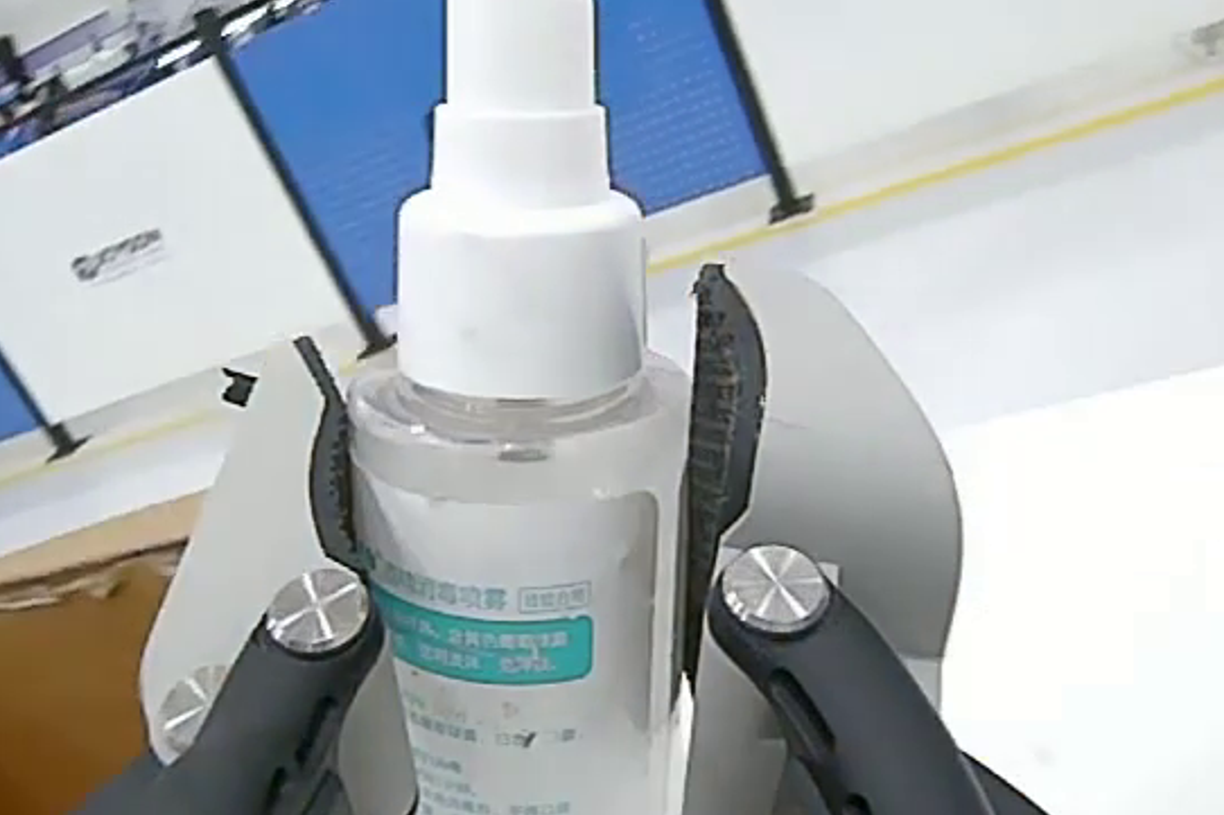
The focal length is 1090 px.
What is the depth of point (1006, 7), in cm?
279.0
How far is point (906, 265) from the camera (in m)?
2.479
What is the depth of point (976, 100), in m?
2.939
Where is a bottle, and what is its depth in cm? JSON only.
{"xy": [525, 436], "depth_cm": 10.4}
